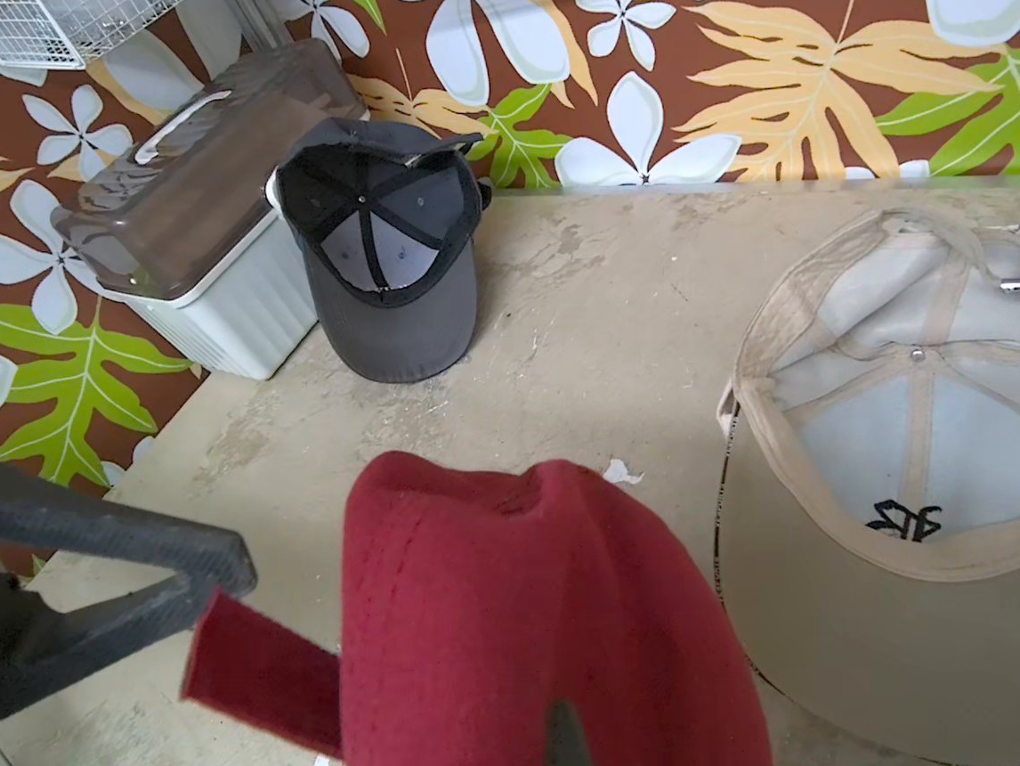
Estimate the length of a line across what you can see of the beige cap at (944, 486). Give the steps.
Actual size ≈ 26.1 cm
Opposite edges: (874, 740), (1017, 228)
Size in the image = √((1017 − 874)² + (740 − 228)²) = 532 px
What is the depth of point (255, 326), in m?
0.66
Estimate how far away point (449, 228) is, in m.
0.66
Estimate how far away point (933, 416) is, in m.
0.37
